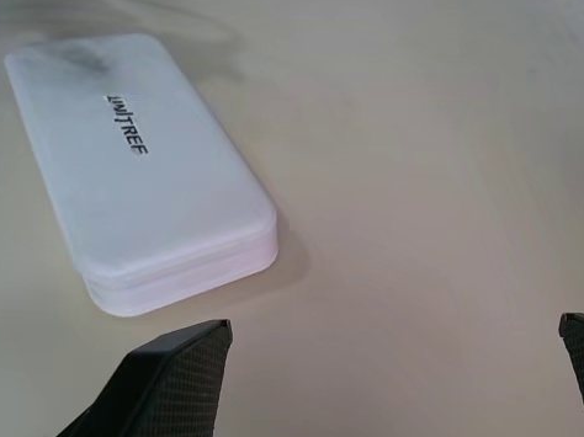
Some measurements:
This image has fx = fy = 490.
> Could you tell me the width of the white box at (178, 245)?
7.6 cm
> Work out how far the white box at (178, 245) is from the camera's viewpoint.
17.8 cm
